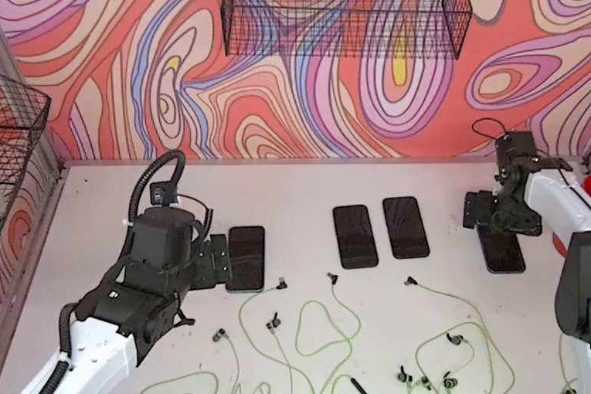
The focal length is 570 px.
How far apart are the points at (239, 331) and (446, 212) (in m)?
0.477
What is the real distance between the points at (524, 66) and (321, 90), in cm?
39.5
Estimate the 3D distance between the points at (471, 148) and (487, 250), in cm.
28.3
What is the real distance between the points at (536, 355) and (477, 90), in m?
0.528
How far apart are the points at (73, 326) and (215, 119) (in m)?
0.715
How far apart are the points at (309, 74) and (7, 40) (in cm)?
55.6
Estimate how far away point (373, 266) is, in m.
1.055
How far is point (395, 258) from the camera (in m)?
1.073
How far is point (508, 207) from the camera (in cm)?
93.2
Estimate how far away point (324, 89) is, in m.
1.138
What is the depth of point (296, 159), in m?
1.269
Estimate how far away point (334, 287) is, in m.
1.034
